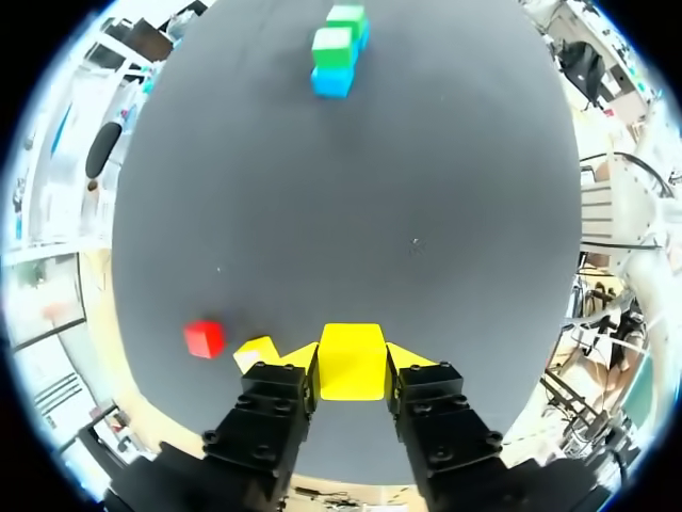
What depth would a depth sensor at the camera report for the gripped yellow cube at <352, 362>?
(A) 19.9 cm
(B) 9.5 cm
(B) 9.5 cm
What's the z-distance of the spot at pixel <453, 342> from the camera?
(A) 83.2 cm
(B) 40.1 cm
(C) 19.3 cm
(C) 19.3 cm
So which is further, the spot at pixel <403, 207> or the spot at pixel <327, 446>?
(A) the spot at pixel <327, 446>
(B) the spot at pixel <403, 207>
(A) the spot at pixel <327, 446>
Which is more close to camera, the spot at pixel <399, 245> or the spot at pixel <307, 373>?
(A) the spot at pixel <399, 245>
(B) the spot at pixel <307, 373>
(B) the spot at pixel <307, 373>
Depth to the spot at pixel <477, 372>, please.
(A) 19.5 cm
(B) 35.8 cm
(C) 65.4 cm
(A) 19.5 cm
